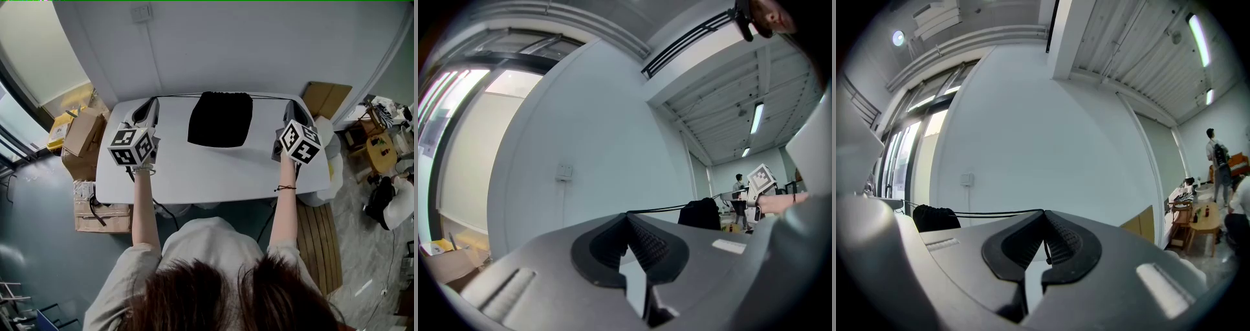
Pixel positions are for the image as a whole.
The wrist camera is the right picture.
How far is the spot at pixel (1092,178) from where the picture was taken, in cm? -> ~70.6 cm
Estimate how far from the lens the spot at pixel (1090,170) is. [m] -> ~0.724 m
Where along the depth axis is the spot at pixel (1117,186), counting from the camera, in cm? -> ~71.9 cm
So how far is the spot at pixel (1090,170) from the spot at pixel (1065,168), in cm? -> ~21.0 cm
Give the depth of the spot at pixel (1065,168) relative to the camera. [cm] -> ~70.1 cm
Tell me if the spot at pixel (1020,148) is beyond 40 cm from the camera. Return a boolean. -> true
